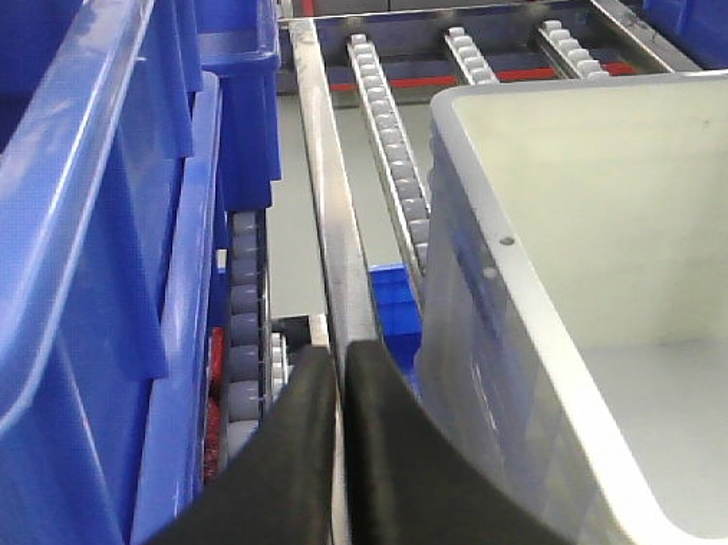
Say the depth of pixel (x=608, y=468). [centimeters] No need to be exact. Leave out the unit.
20
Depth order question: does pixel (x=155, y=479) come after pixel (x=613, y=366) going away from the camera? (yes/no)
no
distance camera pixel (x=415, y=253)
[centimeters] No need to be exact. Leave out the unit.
61
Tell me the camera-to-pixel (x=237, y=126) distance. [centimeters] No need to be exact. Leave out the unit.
61
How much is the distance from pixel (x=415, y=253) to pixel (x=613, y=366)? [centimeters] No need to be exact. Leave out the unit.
18
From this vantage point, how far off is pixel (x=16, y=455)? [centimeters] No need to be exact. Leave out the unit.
14
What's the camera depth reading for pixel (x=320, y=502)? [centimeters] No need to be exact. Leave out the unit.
8
